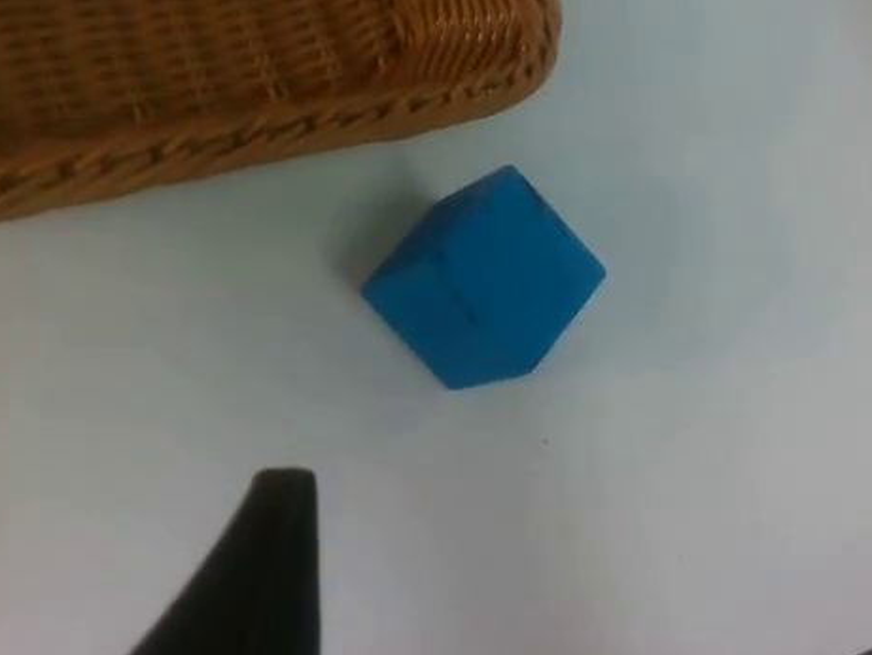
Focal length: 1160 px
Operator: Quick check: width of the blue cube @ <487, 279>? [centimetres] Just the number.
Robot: 6.8
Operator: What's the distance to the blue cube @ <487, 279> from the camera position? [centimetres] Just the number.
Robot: 35.7
